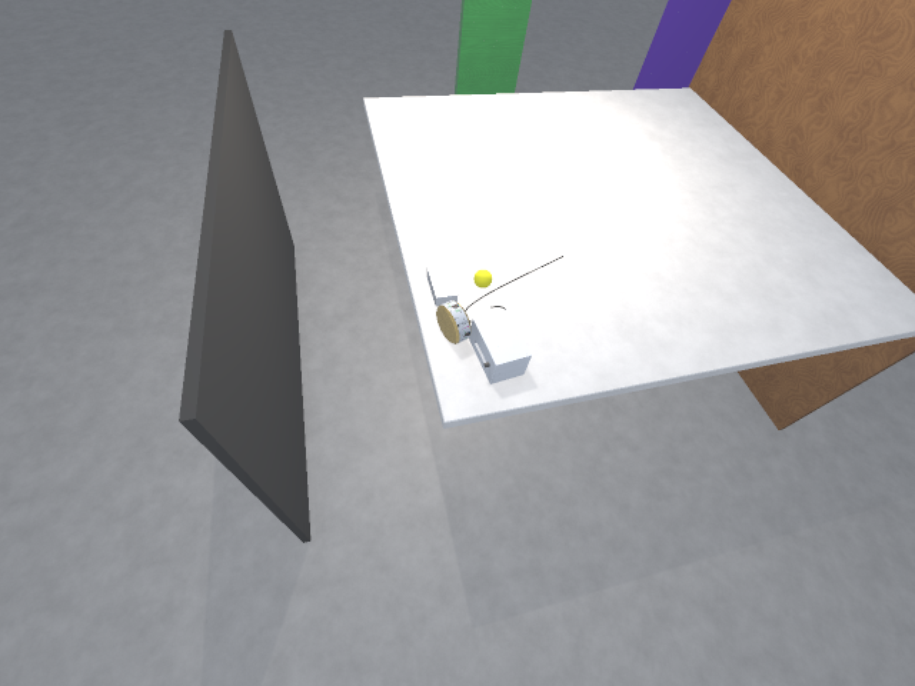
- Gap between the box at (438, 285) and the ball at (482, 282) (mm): 50 mm
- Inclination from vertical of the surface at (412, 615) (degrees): 90 deg
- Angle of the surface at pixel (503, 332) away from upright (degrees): 90 deg
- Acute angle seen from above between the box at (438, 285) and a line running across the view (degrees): 75 deg
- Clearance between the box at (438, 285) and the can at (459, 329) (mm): 36 mm
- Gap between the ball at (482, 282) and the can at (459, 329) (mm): 108 mm
